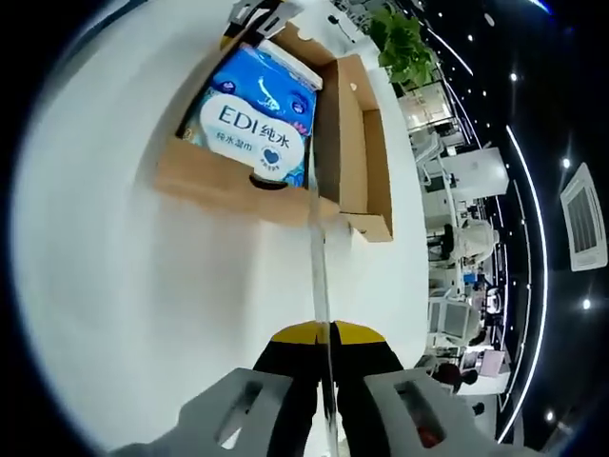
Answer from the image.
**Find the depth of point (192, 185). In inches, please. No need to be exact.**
5 inches

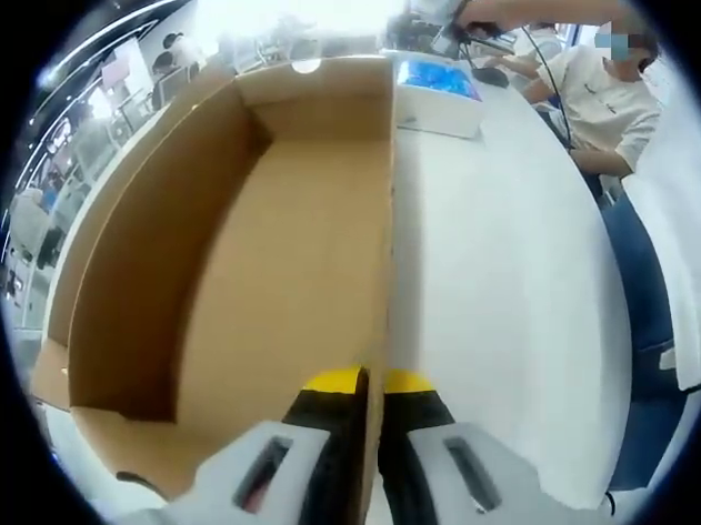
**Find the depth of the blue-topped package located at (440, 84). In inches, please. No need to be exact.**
7 inches

